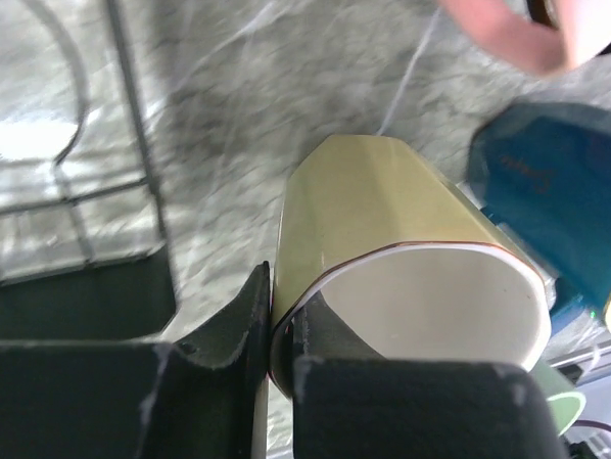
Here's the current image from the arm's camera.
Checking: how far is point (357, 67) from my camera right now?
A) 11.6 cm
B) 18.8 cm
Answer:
B) 18.8 cm
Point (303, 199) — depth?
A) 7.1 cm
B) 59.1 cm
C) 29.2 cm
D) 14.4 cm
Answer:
D) 14.4 cm
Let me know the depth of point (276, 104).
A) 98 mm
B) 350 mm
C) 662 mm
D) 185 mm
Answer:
D) 185 mm
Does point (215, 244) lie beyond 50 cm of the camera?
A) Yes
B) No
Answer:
B) No
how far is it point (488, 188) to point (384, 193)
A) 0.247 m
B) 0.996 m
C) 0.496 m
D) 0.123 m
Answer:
D) 0.123 m
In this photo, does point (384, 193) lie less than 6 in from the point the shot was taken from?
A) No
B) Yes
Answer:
B) Yes
